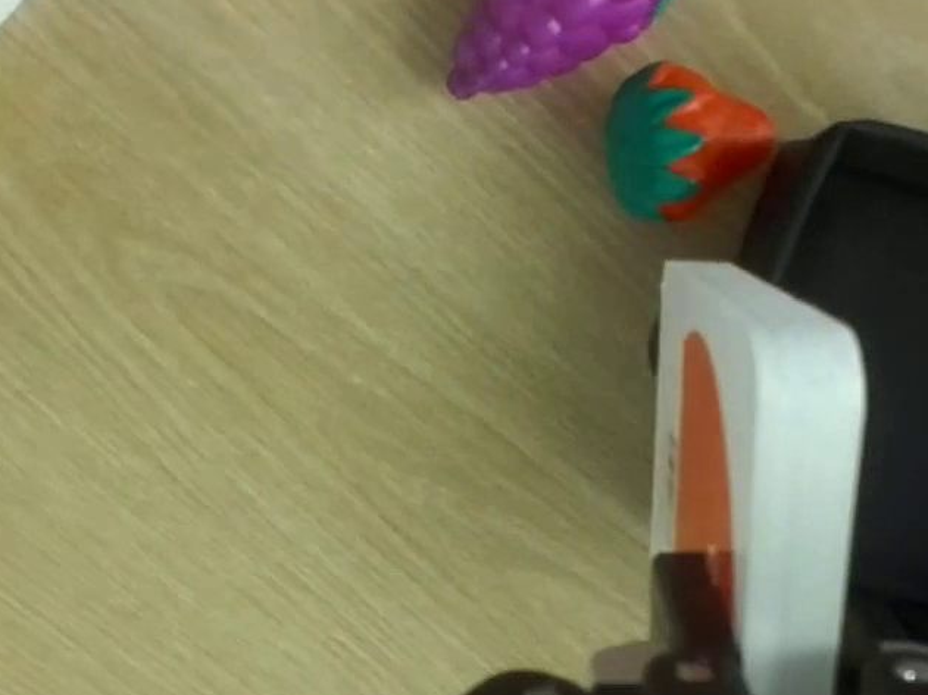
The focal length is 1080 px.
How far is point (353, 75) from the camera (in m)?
0.341
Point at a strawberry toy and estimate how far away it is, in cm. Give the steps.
Pixel: (689, 138)
Edge pixels: (634, 73), (717, 193)
Apparent size = sqrt((717 - 634)^2 + (193 - 73)^2) = 146 px
True size: about 4.1 cm
Depth = focal length * true size / apparent size = 1080 * 4.1 / 146 = 30.3 cm
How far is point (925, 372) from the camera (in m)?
0.352
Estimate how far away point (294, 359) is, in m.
0.364
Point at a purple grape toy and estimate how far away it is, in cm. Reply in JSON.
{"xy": [564, 11], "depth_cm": 29.6}
